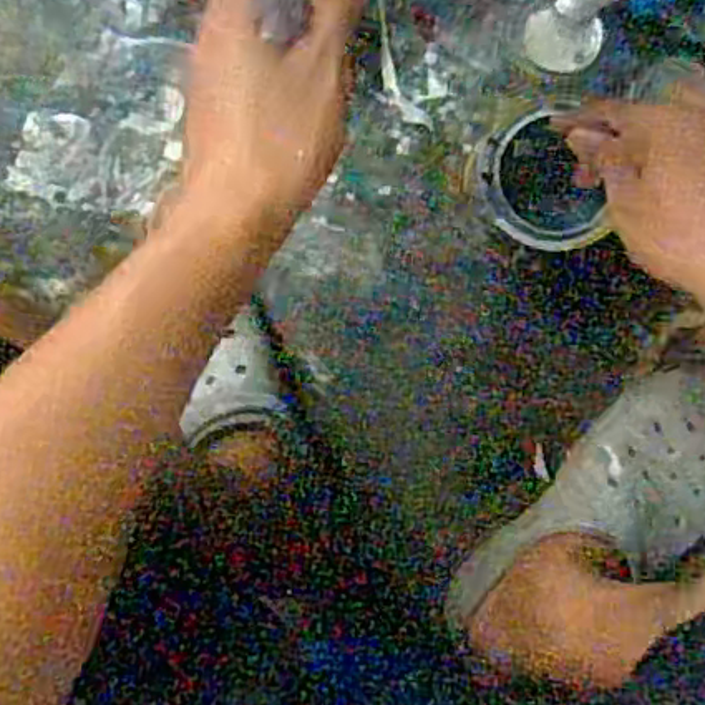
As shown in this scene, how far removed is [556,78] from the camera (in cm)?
68.9

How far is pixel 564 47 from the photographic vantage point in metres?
0.676

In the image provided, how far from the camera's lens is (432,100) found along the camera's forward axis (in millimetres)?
729

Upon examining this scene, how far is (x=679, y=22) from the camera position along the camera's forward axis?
63.8 centimetres

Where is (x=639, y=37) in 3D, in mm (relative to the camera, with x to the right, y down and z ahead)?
(212, -232, 653)

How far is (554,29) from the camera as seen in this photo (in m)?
0.673

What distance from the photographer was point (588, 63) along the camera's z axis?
67.5 cm

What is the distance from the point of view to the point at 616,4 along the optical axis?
64.8cm

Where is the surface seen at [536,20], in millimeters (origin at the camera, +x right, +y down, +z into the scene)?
(140, -253, 676)

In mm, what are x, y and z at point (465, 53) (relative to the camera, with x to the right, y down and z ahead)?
(90, -237, 709)

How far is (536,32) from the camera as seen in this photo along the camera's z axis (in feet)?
2.229

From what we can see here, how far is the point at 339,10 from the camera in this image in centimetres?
71.5
